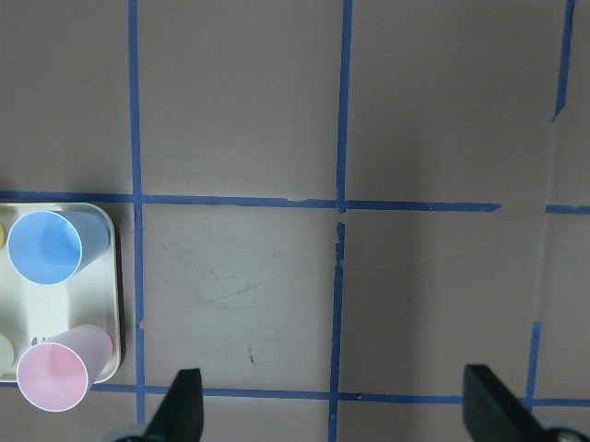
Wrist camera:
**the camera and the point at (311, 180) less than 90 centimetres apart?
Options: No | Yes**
Yes

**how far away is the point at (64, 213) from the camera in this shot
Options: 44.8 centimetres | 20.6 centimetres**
44.8 centimetres

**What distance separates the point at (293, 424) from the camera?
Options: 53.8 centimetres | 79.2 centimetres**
53.8 centimetres

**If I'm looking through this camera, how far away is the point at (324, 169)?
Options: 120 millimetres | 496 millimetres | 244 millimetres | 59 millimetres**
496 millimetres

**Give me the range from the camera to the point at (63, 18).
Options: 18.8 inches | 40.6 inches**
18.8 inches

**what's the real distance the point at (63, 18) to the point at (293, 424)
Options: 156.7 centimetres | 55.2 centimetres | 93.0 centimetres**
55.2 centimetres

